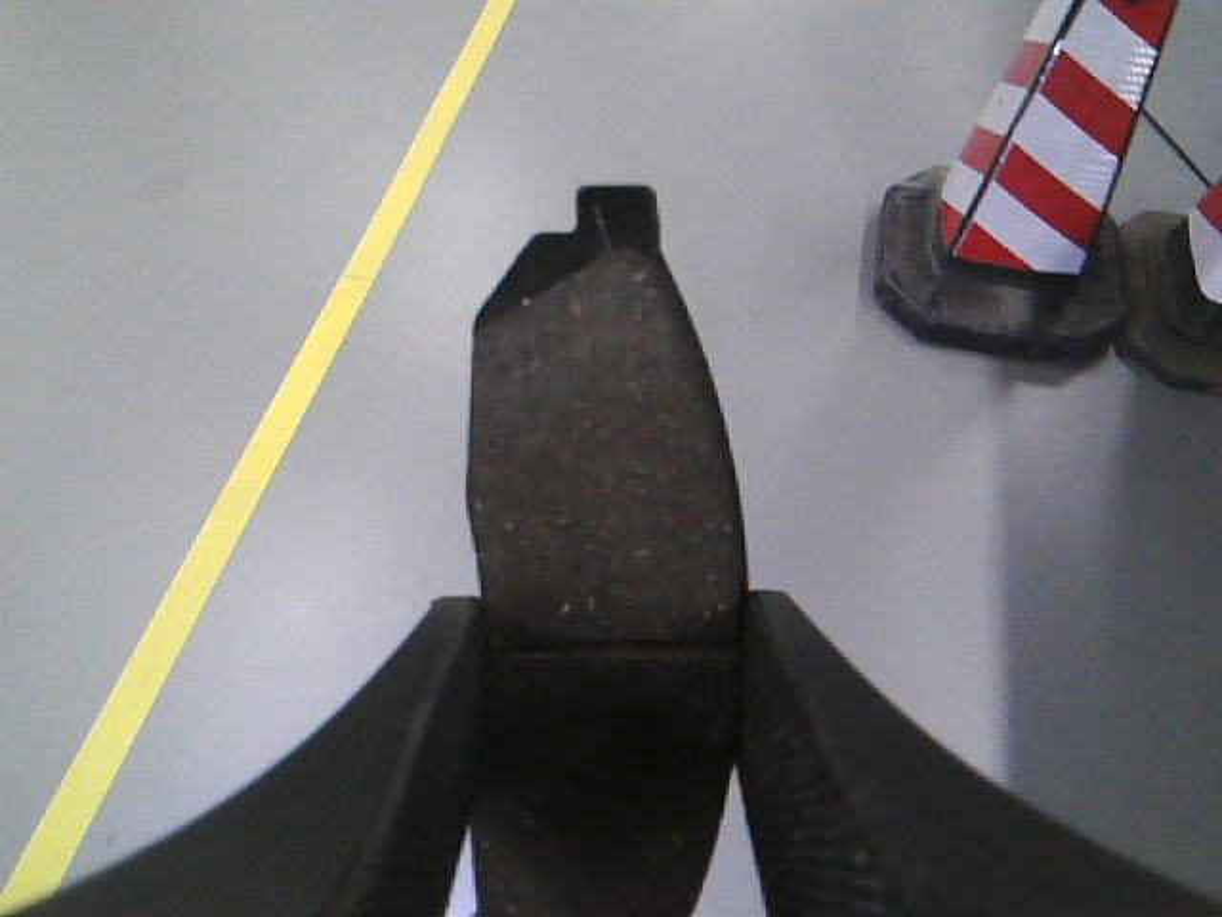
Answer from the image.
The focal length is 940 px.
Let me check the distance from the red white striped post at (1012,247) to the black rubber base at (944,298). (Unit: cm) 11.7
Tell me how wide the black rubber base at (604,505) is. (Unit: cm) 3.2
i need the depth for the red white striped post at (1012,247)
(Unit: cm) 138.3
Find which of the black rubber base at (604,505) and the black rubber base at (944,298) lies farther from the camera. black rubber base at (944,298)
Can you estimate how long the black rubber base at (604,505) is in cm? 6.0
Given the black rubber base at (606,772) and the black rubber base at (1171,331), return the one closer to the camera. black rubber base at (606,772)
